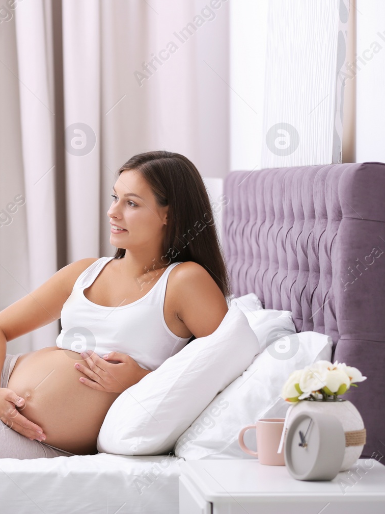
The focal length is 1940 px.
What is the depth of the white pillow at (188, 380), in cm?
333.4
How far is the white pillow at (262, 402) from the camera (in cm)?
329.7
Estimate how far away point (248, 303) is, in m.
3.790
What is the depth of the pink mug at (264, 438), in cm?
317.6
